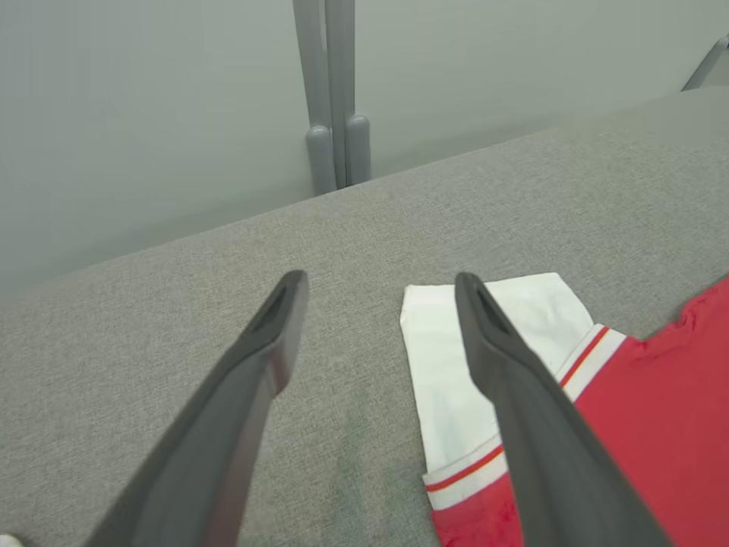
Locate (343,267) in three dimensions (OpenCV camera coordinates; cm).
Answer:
(-1.6, -0.5, 28.8)

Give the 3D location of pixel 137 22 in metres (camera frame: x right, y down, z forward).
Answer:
(-0.242, -0.268, 0.379)

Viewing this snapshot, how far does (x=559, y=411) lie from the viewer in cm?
6.5

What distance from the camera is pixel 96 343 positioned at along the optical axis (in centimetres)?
25.7

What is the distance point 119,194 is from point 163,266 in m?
0.326

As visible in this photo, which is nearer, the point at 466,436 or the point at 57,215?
the point at 466,436

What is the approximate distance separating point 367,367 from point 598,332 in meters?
0.157

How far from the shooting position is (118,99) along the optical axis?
16.98 inches

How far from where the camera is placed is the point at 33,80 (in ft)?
1.250

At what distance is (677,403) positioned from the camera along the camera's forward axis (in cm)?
23.1

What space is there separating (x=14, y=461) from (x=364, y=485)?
0.210m

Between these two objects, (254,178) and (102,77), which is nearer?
(102,77)

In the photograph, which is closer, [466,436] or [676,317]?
[466,436]

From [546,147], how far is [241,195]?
1.536 ft

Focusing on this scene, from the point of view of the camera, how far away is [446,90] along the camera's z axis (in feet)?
2.033

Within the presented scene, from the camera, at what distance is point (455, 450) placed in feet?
0.710

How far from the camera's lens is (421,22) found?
1.656 feet
